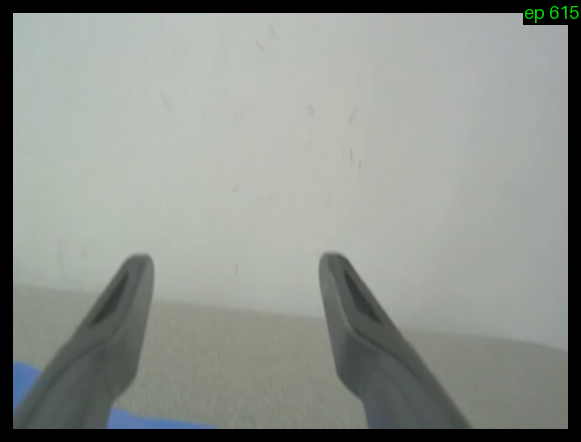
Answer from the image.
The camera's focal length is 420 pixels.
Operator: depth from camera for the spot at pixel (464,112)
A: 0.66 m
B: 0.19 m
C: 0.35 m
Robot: A: 0.66 m
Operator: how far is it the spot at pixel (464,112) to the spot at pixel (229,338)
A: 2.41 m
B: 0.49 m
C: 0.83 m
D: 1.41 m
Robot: B: 0.49 m
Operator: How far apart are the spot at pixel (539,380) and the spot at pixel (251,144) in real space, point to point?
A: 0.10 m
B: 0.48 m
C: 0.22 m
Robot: B: 0.48 m
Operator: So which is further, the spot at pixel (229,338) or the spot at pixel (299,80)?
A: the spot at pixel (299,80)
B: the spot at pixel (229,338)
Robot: A: the spot at pixel (299,80)
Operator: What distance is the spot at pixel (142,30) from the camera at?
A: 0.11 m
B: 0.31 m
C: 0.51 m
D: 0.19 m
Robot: C: 0.51 m
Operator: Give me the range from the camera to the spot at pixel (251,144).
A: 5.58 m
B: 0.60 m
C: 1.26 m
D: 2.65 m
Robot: B: 0.60 m
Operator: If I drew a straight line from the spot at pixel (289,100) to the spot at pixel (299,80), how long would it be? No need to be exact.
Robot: 0.03 m
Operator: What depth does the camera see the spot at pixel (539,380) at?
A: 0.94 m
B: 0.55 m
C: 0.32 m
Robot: B: 0.55 m
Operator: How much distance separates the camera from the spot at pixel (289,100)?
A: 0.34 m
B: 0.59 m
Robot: B: 0.59 m
